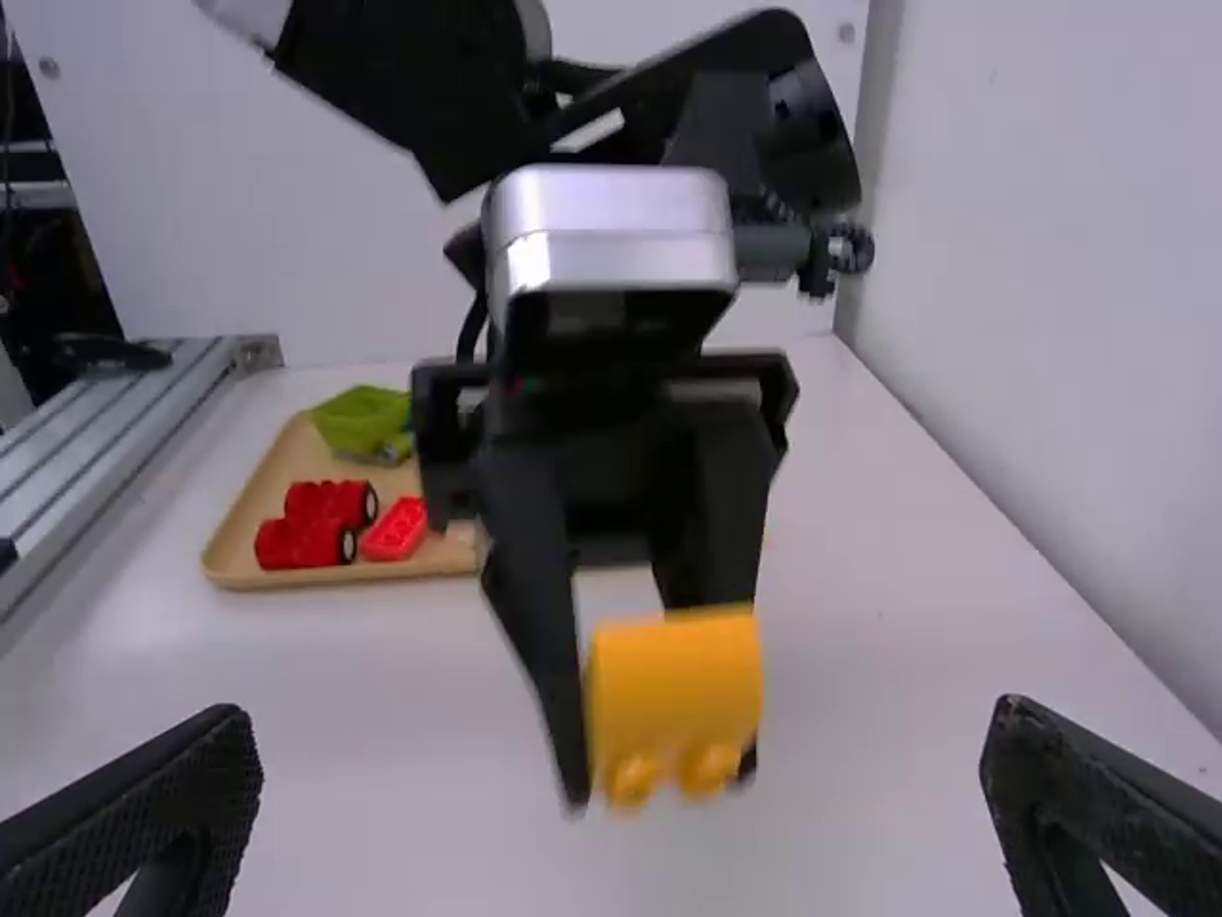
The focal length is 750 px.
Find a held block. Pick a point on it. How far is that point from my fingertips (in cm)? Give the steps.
Where the fingertips would meet: at (618, 742), depth ≈ 9.5 cm
Held block: at (673, 694), depth ≈ 14.1 cm
Forward = object depth − fingertip depth = 14.1 − 9.5 = 4.6 cm
Right of the fingertips ≈ 1.1 cm
Down from the fingertips ≈ 0.8 cm
Distance = √(forward² + right² + down²) = √(4.6² + 1.1² + 0.8²) = 4.8 cm
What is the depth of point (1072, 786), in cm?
7.6
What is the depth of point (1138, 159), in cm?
44.1
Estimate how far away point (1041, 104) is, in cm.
52.6
